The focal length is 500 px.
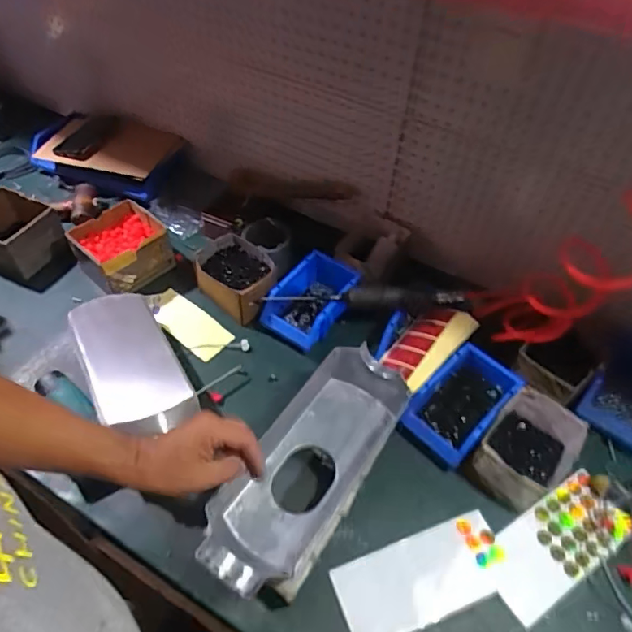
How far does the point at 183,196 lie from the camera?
122.8 centimetres

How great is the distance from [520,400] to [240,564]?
0.485 meters

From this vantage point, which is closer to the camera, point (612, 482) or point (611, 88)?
point (611, 88)

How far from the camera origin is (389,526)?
2.404 feet

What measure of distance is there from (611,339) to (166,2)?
1.093 m

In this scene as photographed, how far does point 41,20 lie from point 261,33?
0.758m

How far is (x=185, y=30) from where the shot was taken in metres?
1.038

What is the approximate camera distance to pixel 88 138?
4.167 ft

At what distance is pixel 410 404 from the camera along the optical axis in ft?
2.625

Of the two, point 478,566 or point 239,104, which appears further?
point 239,104

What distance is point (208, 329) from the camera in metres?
0.970

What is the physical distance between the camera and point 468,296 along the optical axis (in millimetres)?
883

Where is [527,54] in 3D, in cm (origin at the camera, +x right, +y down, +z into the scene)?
(28.4, -35.0, 67.5)

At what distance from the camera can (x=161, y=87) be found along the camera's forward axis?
1220 millimetres

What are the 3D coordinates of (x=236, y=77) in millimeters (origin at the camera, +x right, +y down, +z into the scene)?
(-162, -489, 1032)

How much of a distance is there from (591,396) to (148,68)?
117.7cm

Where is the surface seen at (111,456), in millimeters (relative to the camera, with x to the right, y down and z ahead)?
(-201, 138, 494)

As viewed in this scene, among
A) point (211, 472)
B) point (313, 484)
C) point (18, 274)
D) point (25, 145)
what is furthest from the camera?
point (25, 145)

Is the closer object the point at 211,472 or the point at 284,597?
the point at 211,472

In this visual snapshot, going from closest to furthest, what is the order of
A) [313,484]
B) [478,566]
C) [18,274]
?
[478,566] → [313,484] → [18,274]

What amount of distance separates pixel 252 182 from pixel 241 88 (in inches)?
7.78

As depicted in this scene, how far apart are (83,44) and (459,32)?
3.347ft

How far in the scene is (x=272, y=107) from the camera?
1032mm
